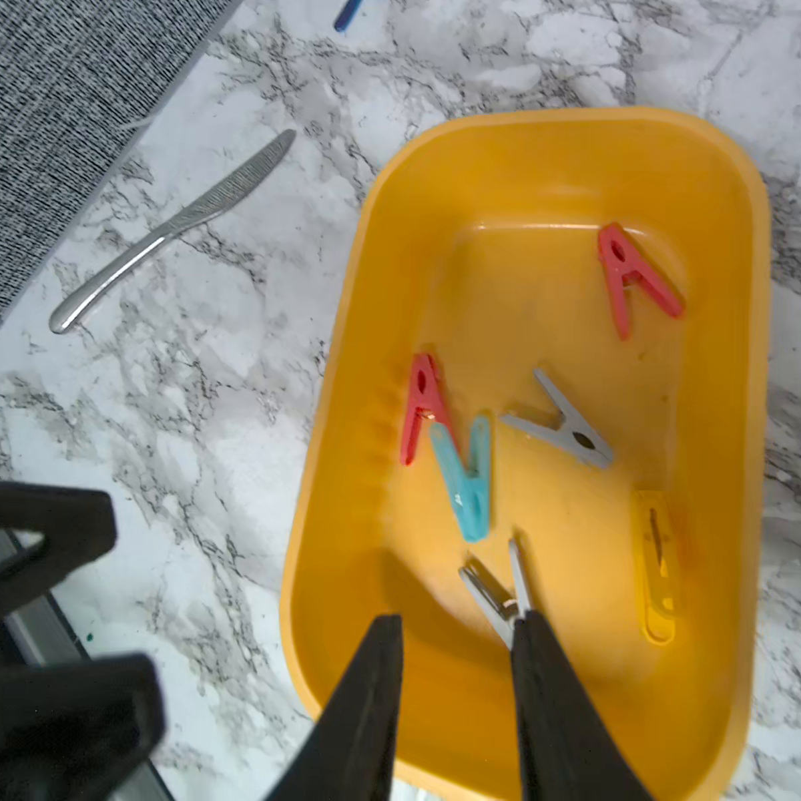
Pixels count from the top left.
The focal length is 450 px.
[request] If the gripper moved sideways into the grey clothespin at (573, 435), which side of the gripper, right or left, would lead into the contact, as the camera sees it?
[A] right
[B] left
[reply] [A]
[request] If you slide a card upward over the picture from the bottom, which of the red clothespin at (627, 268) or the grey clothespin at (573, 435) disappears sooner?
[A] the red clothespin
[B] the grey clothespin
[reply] [B]
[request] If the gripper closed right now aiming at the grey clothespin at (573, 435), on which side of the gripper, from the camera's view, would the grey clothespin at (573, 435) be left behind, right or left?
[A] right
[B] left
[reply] [A]
